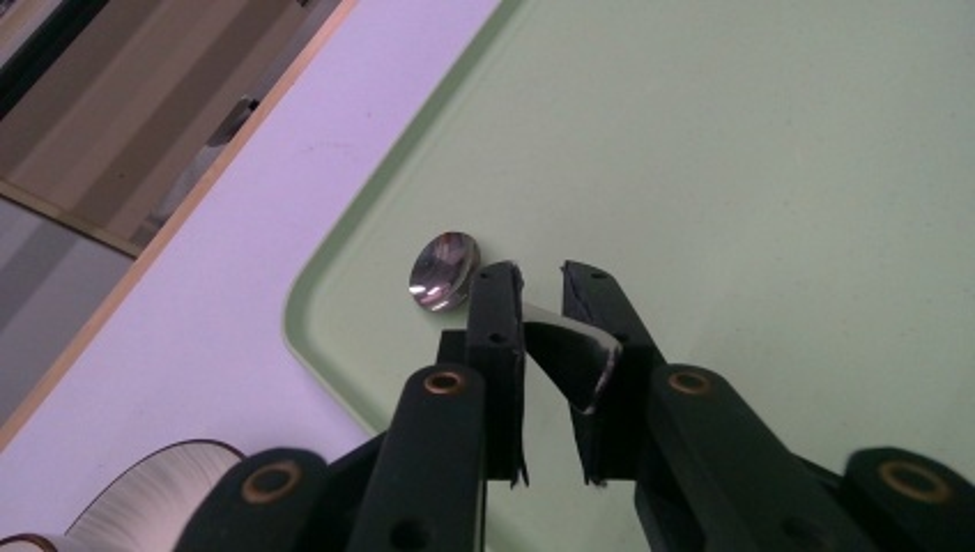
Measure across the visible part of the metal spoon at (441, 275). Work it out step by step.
Actual size ≈ 3.6 cm
Edge pixels: (428, 310), (458, 232)
Apparent size = sqrt((458 - 428)^2 + (310 - 232)^2) = 84 px
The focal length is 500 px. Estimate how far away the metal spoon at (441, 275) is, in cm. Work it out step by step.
Depth = focal length * actual size / apparent size = 500 * 3.6 / 84 = 21.4 cm
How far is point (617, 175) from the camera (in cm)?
19.8
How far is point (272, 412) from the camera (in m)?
0.236
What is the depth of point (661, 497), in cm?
7.3
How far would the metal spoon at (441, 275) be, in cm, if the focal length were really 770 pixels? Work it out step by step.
Depth = focal length * actual size / apparent size = 770 * 3.6 / 84 = 33.0 cm
